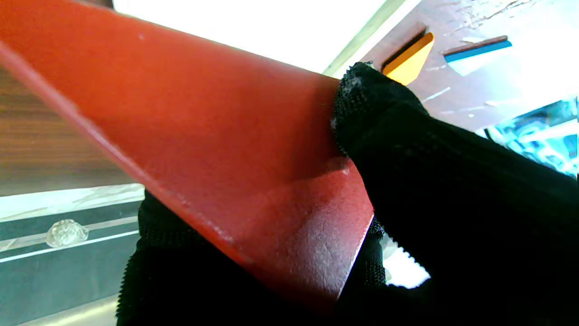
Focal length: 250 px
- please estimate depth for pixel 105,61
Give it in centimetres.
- approximately 7 cm
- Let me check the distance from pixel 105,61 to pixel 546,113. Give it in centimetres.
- approximately 230 cm
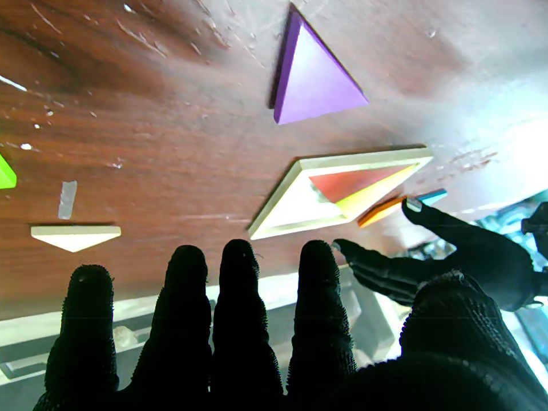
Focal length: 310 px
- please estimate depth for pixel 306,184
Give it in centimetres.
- approximately 31 cm
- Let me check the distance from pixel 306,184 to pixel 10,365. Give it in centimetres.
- approximately 50 cm
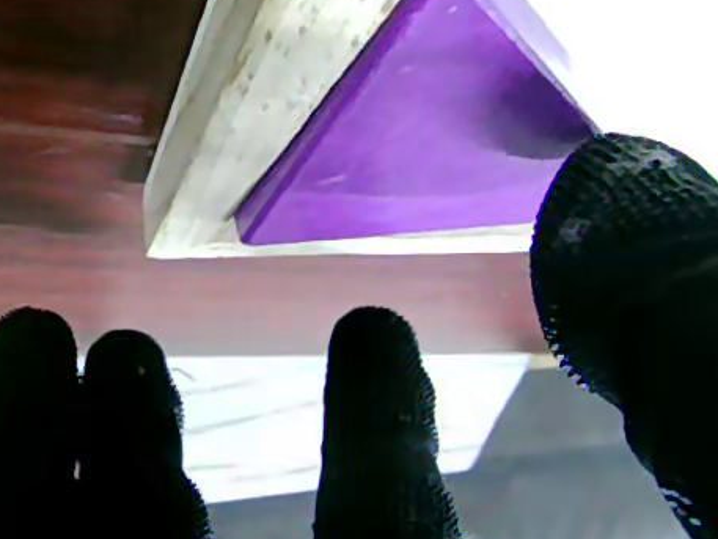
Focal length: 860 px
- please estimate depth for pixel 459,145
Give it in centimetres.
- approximately 10 cm
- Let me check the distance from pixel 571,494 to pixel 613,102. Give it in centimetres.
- approximately 58 cm
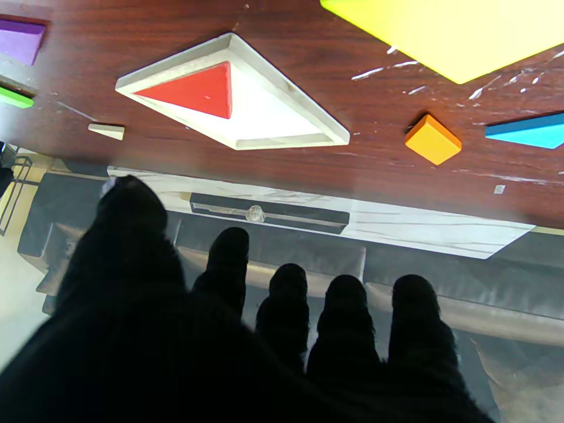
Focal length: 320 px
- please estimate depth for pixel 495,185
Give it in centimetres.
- approximately 39 cm
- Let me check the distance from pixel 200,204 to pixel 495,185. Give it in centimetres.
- approximately 54 cm
